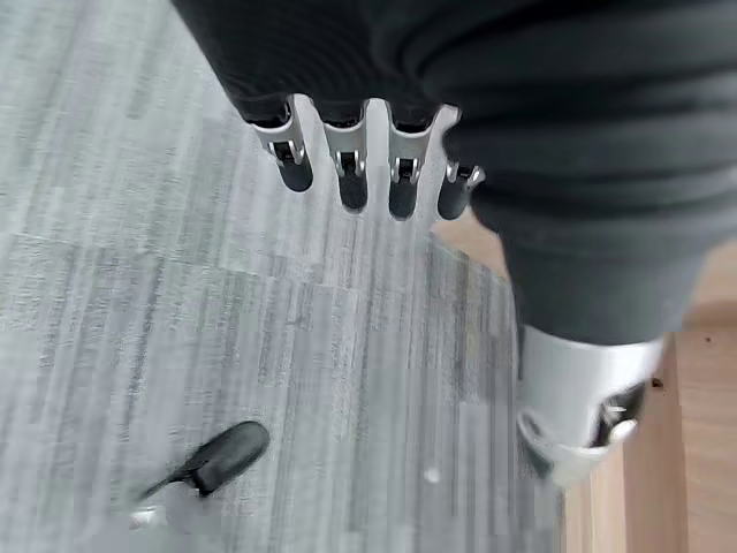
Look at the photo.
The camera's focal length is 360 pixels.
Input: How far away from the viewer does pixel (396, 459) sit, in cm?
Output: 66.0
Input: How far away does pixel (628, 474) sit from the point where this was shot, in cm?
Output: 76.3
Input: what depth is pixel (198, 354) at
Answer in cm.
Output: 56.0
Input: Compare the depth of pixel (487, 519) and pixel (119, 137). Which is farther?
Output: pixel (487, 519)
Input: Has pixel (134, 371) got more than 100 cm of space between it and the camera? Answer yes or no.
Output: No.
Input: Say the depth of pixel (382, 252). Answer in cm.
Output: 71.4
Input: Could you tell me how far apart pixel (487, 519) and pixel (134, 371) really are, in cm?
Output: 68.7
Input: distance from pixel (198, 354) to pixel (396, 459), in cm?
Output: 38.9
